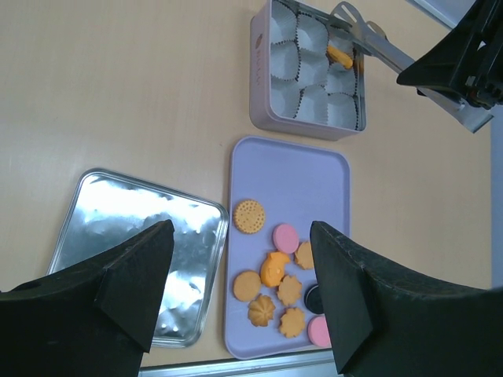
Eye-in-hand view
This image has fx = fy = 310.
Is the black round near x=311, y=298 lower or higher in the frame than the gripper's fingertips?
Lower.
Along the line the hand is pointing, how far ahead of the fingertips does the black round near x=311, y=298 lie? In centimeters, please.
About 8.4 centimeters.
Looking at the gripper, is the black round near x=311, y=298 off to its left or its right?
Right.
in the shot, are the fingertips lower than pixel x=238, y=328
No.
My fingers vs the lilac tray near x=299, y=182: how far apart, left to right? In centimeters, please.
Right 7.9 centimeters.
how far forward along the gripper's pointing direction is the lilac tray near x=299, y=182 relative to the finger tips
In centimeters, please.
About 23.3 centimeters.
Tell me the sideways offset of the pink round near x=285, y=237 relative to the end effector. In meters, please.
Right 0.053 meters.
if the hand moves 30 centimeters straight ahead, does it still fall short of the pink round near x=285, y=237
No.
